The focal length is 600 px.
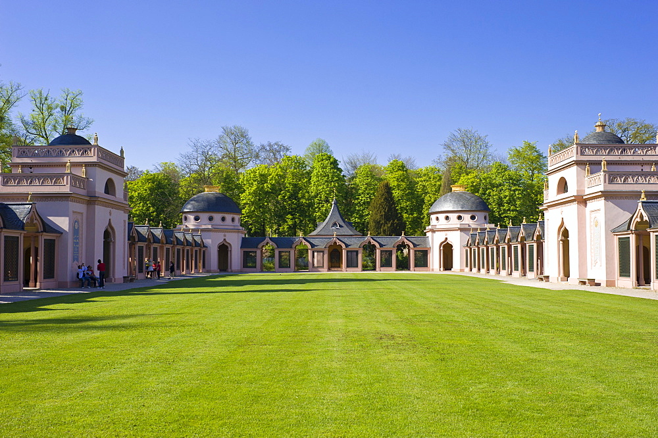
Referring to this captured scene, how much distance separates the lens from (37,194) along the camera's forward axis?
108 ft

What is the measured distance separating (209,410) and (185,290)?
79.1 ft

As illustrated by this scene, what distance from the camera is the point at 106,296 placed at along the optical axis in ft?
85.4

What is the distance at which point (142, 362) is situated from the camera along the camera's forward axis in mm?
9672

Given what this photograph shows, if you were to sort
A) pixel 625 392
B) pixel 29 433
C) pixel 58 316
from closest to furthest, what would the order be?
pixel 29 433, pixel 625 392, pixel 58 316

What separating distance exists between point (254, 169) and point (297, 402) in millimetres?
72452

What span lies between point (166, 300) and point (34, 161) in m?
19.3

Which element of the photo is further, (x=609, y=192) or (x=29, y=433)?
(x=609, y=192)

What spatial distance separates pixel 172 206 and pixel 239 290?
164 feet

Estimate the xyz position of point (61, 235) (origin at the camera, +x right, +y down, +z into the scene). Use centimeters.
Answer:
(-1463, 88, 3278)

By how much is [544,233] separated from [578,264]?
7.96 metres

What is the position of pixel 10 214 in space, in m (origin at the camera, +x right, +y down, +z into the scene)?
(-15.47, -0.24, 29.16)

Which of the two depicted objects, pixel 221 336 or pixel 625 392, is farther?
pixel 221 336

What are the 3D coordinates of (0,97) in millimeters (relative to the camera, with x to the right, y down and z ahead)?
(-28580, -10614, 52125)

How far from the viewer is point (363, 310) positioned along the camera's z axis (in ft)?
59.7

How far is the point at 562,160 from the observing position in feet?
128

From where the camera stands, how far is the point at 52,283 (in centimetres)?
3219

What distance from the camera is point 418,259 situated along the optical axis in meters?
74.3

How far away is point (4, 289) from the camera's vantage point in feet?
89.7

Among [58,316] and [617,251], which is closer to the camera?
[58,316]

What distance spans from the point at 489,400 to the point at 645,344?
5952mm

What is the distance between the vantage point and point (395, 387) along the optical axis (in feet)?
26.1

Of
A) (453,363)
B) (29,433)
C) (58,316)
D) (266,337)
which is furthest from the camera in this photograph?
(58,316)
